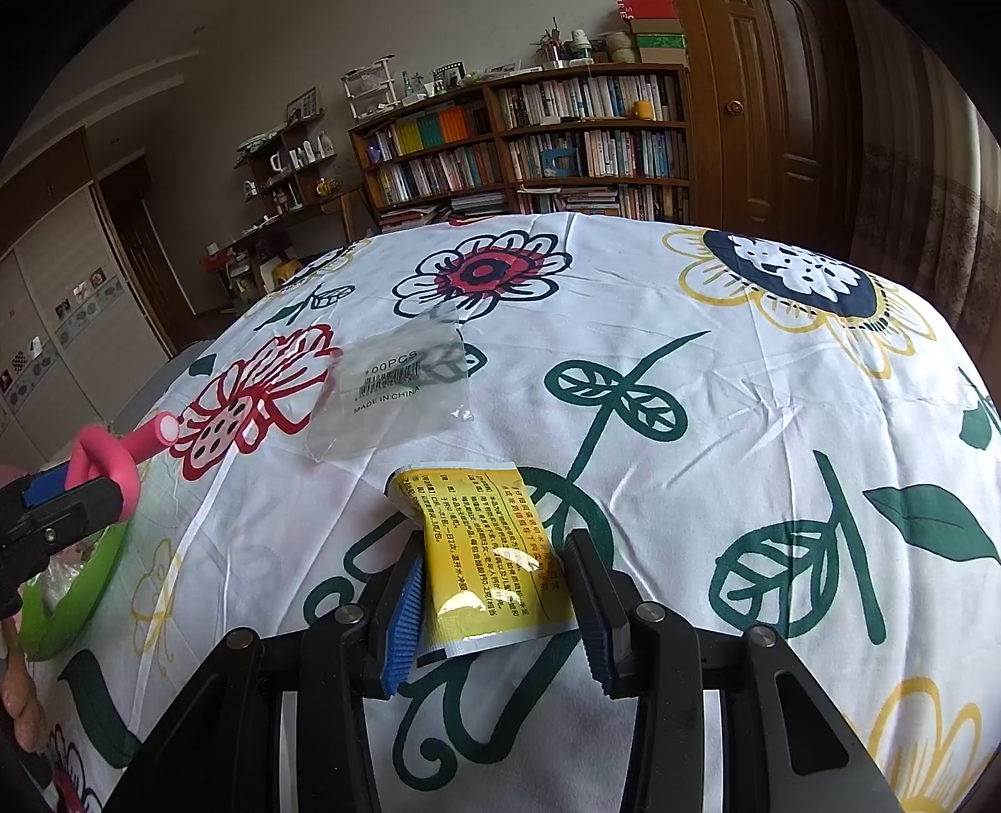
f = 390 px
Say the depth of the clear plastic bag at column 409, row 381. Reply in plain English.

Roughly 0.199 meters from the viewpoint.

